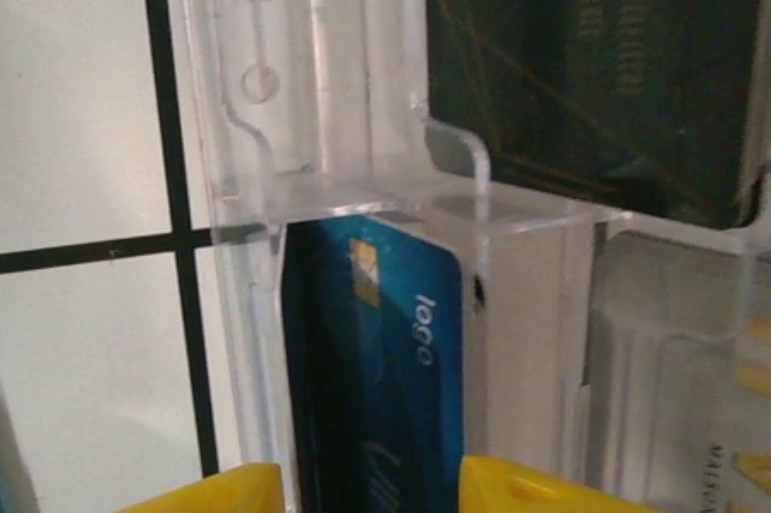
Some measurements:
- If the pale card at <768, 479> were pushed directly away from the blue credit card at <376, 393>, would it move to the left or right in the image?
- Right.
- If image x increased to the left instead, would the x of the blue credit card at <376, 393> minus the x of the pale card at <768, 479> be positive or negative?
- Positive.
